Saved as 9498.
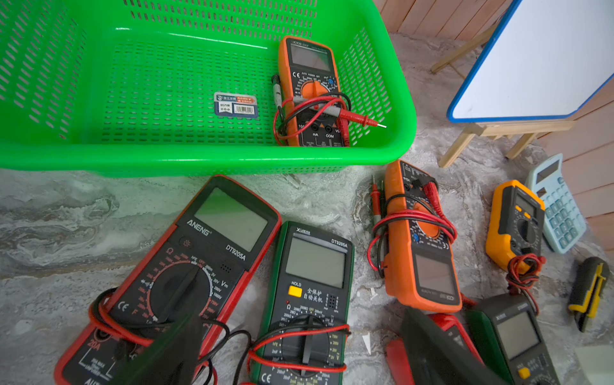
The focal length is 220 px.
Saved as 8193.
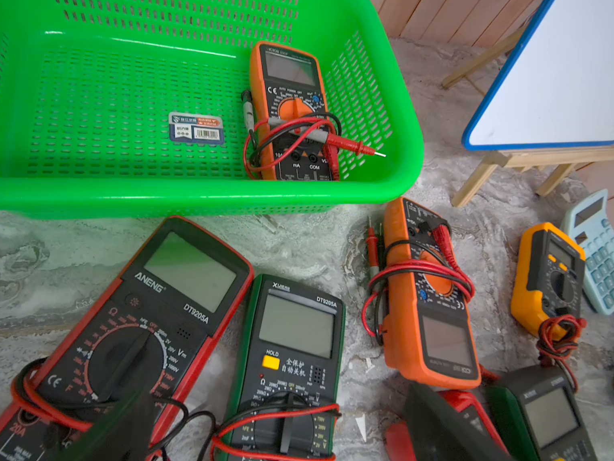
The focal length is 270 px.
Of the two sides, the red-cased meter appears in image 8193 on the right.
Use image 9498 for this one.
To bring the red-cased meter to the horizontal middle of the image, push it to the left.
